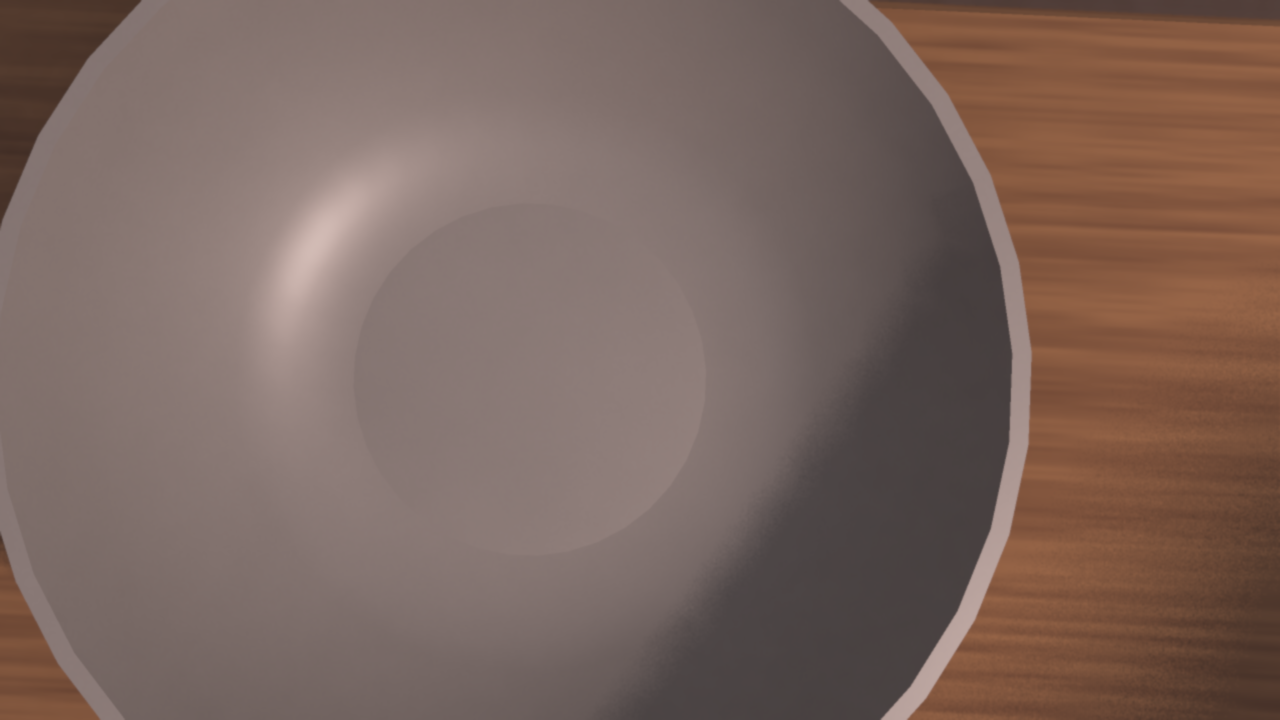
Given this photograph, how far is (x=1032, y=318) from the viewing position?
0.830 feet

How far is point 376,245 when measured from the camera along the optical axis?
24.8cm

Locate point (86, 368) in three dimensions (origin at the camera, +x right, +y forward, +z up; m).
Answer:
(-0.093, 0.217, -0.001)

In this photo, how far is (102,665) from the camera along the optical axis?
20.3cm

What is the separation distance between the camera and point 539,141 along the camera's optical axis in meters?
0.247

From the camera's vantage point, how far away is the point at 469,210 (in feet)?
0.816

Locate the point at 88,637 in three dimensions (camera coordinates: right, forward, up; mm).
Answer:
(-87, 204, -44)

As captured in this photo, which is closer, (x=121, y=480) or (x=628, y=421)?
(x=121, y=480)

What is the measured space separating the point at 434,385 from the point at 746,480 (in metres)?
0.063

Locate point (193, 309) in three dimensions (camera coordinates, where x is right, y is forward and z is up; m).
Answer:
(-0.081, 0.233, 0.009)

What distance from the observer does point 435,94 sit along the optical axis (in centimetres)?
23.9

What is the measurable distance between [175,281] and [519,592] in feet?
0.280

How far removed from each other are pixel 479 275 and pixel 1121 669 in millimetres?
147

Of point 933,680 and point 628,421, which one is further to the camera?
point 628,421

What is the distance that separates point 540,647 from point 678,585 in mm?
28

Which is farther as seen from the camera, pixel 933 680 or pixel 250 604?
pixel 250 604

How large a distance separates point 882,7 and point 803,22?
0.160 ft

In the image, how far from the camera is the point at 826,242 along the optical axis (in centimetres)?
23.4

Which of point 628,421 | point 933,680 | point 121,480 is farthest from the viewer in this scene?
point 628,421

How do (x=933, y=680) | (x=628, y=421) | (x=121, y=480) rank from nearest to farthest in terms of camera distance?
(x=933, y=680) < (x=121, y=480) < (x=628, y=421)

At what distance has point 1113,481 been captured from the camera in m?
0.252

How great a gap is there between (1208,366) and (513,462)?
13.7 cm

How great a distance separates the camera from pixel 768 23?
217mm
